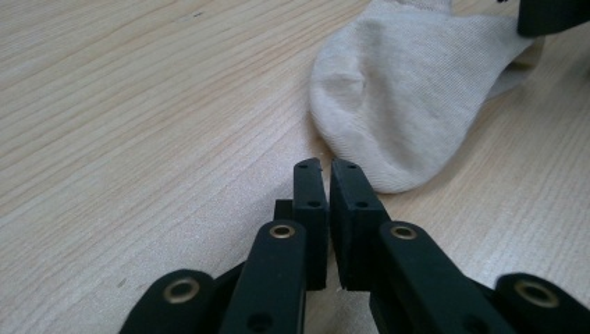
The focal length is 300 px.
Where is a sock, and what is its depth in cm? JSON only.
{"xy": [411, 89], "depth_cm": 12.0}
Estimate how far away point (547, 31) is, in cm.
11.5
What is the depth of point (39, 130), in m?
0.129
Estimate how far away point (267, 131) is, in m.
0.134
